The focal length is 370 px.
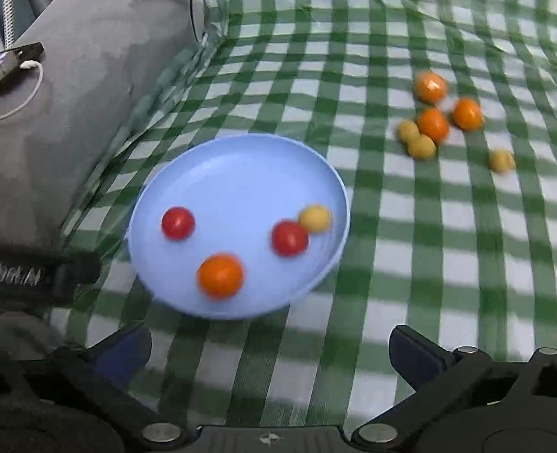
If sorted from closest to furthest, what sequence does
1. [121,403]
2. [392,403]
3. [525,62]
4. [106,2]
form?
1. [121,403]
2. [392,403]
3. [106,2]
4. [525,62]

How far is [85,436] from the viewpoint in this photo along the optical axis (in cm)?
4.9

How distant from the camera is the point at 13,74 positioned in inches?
10.84

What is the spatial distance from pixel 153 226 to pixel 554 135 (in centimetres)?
47.8

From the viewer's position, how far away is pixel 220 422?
244 mm

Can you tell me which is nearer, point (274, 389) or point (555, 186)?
point (274, 389)

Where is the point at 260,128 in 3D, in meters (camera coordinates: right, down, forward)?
(-0.020, -0.108, 0.396)

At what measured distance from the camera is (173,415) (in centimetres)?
25.2

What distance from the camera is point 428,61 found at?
0.46 metres

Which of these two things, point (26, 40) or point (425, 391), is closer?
point (425, 391)

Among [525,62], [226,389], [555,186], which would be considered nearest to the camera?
[226,389]

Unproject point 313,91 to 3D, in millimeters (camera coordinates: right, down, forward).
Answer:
(43, -169, 436)

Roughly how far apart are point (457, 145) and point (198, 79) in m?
0.36

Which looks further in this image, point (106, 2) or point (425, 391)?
point (106, 2)

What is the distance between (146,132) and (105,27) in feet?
0.49

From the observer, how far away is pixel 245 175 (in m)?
0.36

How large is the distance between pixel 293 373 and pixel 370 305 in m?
0.08

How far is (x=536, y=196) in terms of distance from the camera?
31.5 centimetres

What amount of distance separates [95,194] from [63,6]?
0.28m

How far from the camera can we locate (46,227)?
0.32 m

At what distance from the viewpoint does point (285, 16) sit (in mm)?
545

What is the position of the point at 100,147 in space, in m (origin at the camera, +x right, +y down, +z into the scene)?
(-0.206, -0.093, 0.386)

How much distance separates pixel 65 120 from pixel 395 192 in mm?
344
